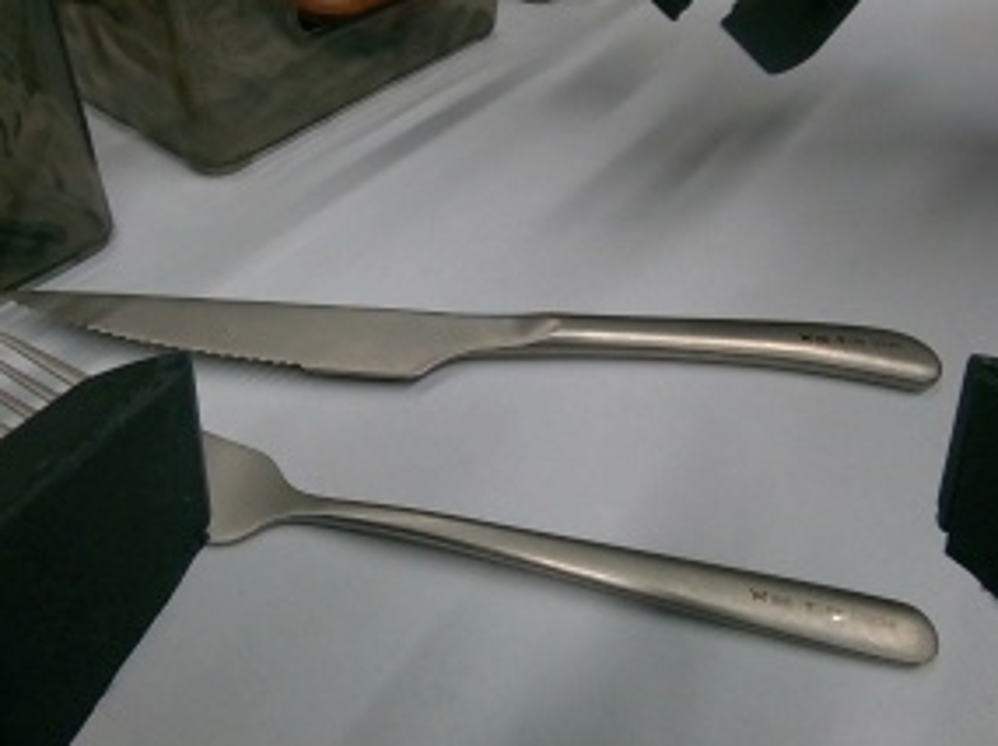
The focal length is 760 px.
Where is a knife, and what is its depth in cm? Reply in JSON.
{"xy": [358, 341], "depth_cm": 18.8}
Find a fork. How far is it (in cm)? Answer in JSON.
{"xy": [842, 618], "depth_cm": 15.2}
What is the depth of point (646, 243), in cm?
23.2
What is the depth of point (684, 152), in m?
0.271
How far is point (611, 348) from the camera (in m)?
0.198
